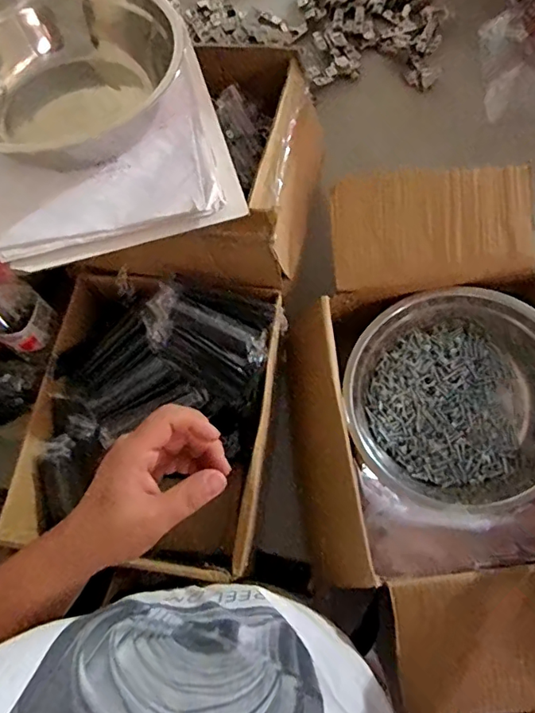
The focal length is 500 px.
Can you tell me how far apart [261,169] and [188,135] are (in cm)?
8.2

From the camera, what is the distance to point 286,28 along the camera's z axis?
88.0cm

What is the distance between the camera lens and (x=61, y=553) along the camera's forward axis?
0.343 metres

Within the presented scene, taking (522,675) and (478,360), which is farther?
(478,360)

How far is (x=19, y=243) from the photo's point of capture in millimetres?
465

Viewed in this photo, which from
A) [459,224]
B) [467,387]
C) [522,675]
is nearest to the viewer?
[522,675]

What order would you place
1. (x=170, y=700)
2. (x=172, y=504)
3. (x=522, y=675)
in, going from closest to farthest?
(x=170, y=700), (x=172, y=504), (x=522, y=675)

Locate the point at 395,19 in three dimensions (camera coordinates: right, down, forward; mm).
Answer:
(235, -621, 886)

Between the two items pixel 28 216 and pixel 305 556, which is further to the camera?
pixel 305 556

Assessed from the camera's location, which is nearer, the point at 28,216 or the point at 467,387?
the point at 28,216

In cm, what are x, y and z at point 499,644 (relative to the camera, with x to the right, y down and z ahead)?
(20.9, 25.7, 46.0)

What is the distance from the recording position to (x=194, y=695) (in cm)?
29.2

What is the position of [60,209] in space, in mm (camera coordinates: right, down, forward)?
(-198, -141, 479)

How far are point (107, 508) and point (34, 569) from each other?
0.075m

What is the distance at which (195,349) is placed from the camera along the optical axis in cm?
58.0

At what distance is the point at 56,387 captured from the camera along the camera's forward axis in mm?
558

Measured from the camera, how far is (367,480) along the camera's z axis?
0.547 metres

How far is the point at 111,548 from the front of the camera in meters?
0.331

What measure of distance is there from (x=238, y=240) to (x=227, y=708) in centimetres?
38.1

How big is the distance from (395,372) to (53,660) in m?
0.451

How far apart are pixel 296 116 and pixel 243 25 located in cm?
44.9

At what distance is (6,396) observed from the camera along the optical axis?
0.637 metres

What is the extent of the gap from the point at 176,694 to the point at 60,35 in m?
0.599
